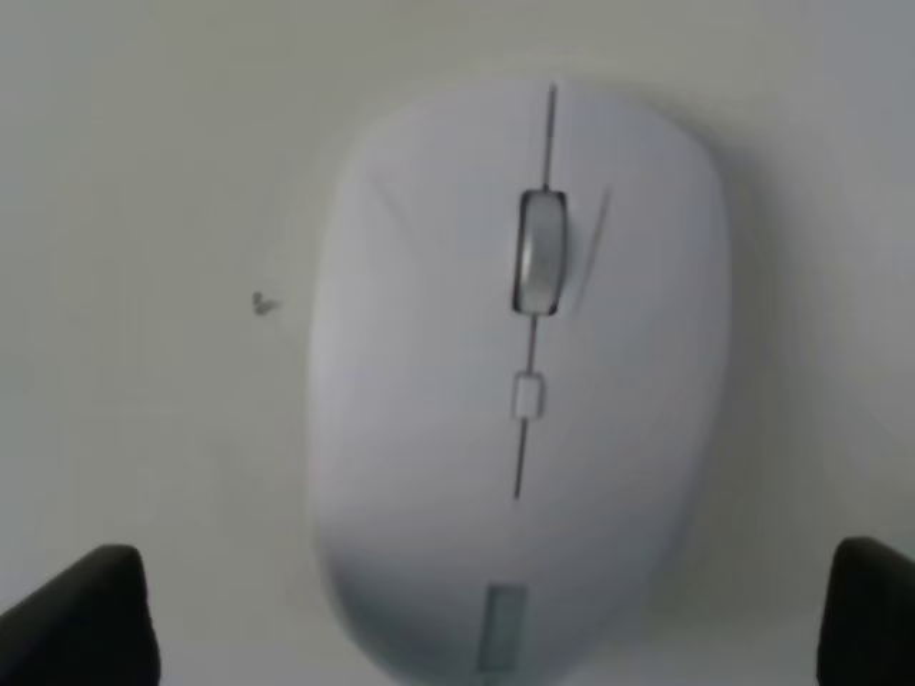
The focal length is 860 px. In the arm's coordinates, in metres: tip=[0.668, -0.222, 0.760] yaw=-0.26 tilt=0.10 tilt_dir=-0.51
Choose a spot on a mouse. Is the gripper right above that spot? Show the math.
Mouse: pixel (518, 388)
Spot straight below the gripper: (477, 518)
Gap right in the picture ≈ 0.006 m
Gap up in the picture ≈ 0.019 m
Picture right, in the arm's axes = (cos(yaw), sin(yaw)) = (cos(-0.26), sin(-0.26)) = (0.966, -0.257)
Picture up, in the arm's axes = (-sin(yaw), cos(yaw)) = (0.257, 0.966)
Move = gap right · picture right + gap up · picture up = 0.006 · (0.966, -0.257) + 0.019 · (0.257, 0.966) = (0.011, 0.017) m
Target = tip + move = (0.668, -0.222) + (0.011, 0.017) = (0.679, -0.205) m
Length of the move = √(0.011² + 0.017²) = 0.02025 m
Lined up (within 0.02 m)? 0.02025 ≥ 0.02, so no
